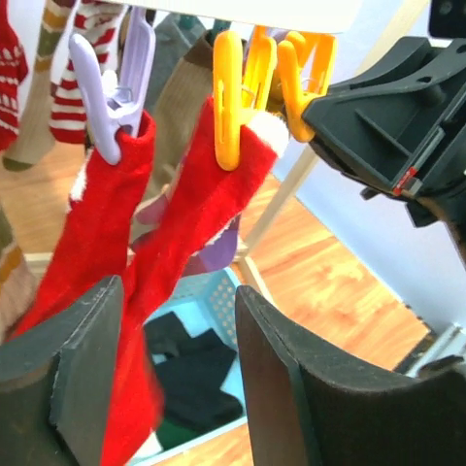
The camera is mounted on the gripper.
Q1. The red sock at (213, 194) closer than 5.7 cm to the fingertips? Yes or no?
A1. yes

